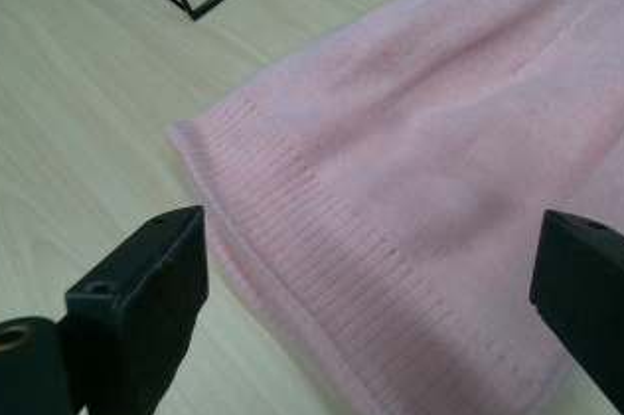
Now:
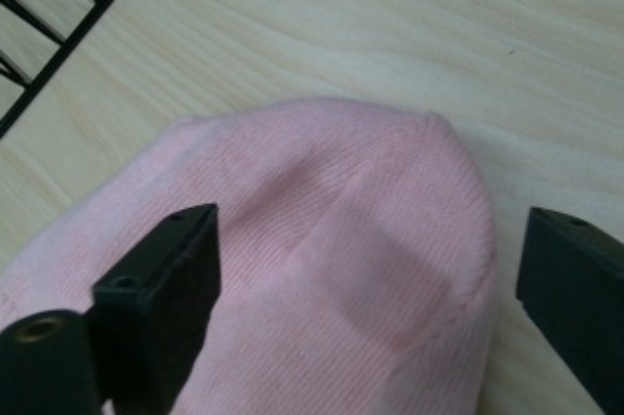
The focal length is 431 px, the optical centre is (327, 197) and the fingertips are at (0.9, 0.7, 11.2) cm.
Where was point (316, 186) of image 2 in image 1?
[547, 22]
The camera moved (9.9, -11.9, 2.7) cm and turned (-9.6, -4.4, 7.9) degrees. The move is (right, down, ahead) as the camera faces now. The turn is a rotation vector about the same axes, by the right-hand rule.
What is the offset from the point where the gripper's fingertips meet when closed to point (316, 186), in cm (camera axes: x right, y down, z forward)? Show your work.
Same point in image 1: (547, 22)
Lens distortion: small
Without the rotation = (547, 22) rotated by (9.6, 4.4, -7.9) degrees = (579, -116)
Disparity in y = -116 − 186 = -302 px
Pixels from centre = -116 − 197 = -313 px
Depth = (focal length × move down − pixels from centre × move ahead) ÷ disparity = (431 × (-11.9) − (-313) × 2.7) ÷ (-302) = (-5128.9 − (-845.1)) ÷ (-302) = -4283.8 ÷ (-302) = 14.2 cm
Right of the camera = (x − centre x) × depth ÷ focal length = (316 − 327) × 14.2 ÷ 431 = -0.4 cm
Down from the camera = (y − centre y) × depth ÷ focal length = (186 − 197) × 14.2 ÷ 431 = -0.4 cm
Offset = (right, down, depth) − fingertips = (-0.4, -0.4, 14.2) − (0.9, 0.7, 11.2) = (-1.3, -1.1, 3.0) cm
Between the fingers? no
